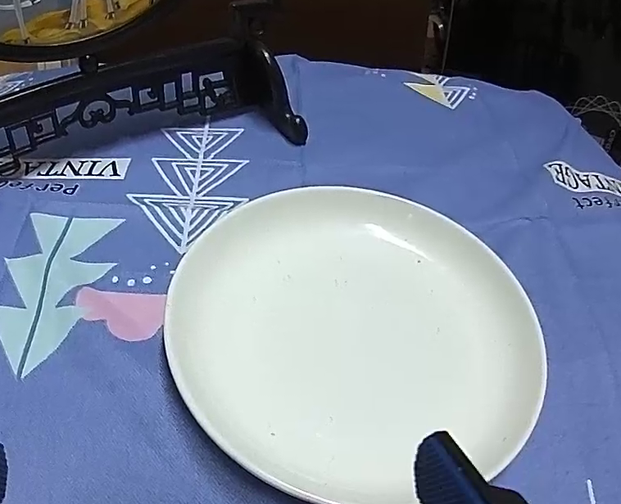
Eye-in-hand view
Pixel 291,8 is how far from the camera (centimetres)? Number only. 109
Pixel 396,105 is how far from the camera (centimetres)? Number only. 59
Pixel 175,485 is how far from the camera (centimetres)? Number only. 25
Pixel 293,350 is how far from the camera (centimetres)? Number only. 32
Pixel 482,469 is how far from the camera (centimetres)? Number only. 26
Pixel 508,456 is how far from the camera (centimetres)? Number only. 26
